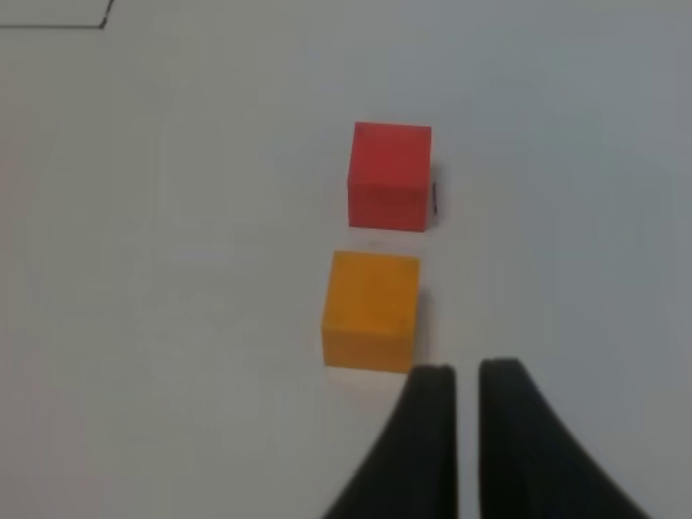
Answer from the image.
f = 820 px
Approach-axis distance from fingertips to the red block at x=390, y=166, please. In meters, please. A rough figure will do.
roughly 0.28 m
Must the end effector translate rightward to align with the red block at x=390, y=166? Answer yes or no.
no
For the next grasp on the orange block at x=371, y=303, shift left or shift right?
left
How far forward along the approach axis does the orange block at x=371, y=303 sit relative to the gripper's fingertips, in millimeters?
roughly 218 mm
